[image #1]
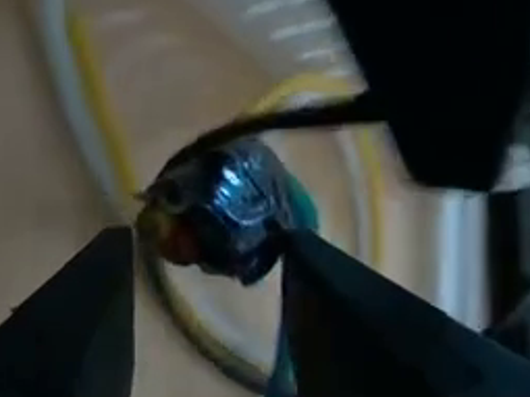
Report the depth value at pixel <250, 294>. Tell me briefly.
Measured from the camera, pixel <250, 294> is 20.5 centimeters away.
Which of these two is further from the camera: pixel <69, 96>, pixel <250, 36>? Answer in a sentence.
Seen from the camera, of pixel <69, 96> and pixel <250, 36> the further one is pixel <250, 36>.
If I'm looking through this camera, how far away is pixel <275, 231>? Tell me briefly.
Pixel <275, 231> is at a depth of 11.2 centimeters.
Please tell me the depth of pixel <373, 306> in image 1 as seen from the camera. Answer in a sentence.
Seen from the camera, pixel <373, 306> in image 1 lies at a depth of 7.9 centimeters.
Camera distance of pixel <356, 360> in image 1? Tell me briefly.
Pixel <356, 360> in image 1 is at a depth of 7.7 centimeters.
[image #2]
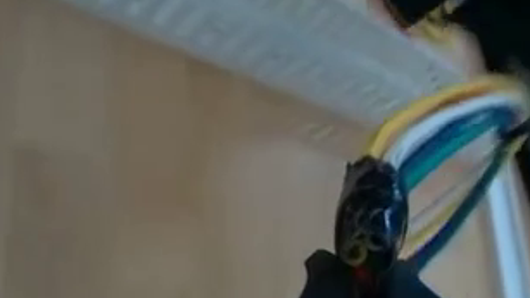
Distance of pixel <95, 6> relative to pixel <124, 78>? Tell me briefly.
Pixel <124, 78> and pixel <95, 6> are 3.8 centimeters apart.
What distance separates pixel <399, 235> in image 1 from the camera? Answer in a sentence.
Looking through the camera, pixel <399, 235> in image 1 is about 31.1 centimeters away.
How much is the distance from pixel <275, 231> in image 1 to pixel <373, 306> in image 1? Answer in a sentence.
The vector from pixel <275, 231> in image 1 to pixel <373, 306> in image 1 has a length of 3.5 centimeters.
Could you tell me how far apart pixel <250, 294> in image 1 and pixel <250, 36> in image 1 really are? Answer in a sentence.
The Euclidean distance from pixel <250, 294> in image 1 to pixel <250, 36> in image 1 measures 7.6 centimeters.
